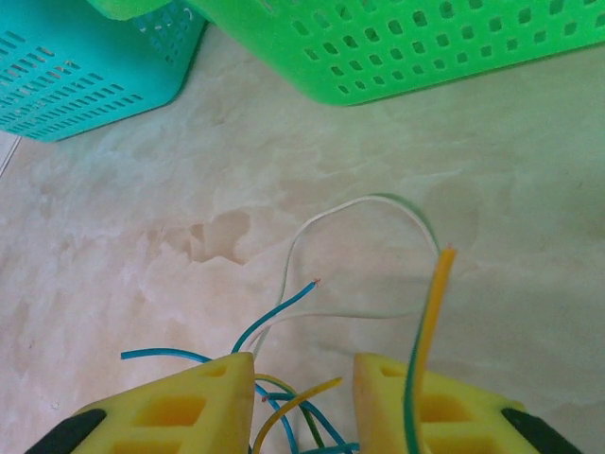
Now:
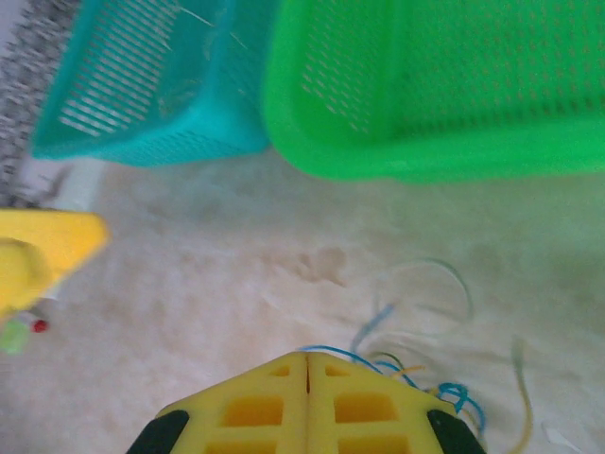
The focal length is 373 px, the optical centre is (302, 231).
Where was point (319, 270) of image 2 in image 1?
[212, 243]
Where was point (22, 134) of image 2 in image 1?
out of view
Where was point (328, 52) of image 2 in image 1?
out of view
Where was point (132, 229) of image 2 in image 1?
[21, 214]
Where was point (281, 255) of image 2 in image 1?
[170, 228]
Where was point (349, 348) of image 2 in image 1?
hidden
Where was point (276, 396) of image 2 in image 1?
on the gripper
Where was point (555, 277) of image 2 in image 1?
[575, 219]
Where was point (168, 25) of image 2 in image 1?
out of view
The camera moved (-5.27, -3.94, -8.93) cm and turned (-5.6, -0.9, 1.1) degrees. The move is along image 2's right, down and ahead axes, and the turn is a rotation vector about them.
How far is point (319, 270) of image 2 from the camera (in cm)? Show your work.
Same point in image 1: (212, 243)
Lens distortion: small
With the camera's turn undone = (212, 243) rotated by (5.6, 0.9, -1.1) degrees = (218, 208)
Shift in x = 218 − 319 = -101 px
Pixels from centre = 218 − 302 = -84 px
Depth = (focal length × move right − pixels from centre × move ahead) ÷ shift = (373 × (-5.27) − (-84) × (-8.93)) ÷ (-101) = (-1965.71 − 750.12) ÷ (-101) = -2715.83 ÷ (-101) = 26.9 cm
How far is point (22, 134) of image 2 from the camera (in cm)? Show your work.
Same point in image 1: out of view, so can't triangulate
Depth by eye ≈ 59.0 cm
